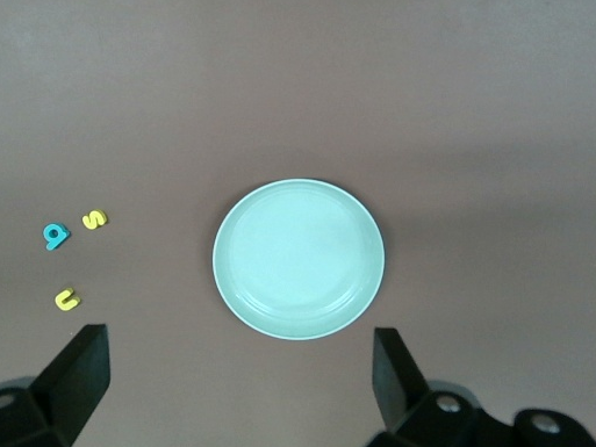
**Question:** Quick one: is the blue plate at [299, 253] leftward of the tool tip? Reply YES or NO.
**Answer:** NO

**Question:** Forward gap along the gripper's pointing direction between gripper tips and the blue plate, in meters? Tell me briefly.
**Answer:** 0.367 meters.

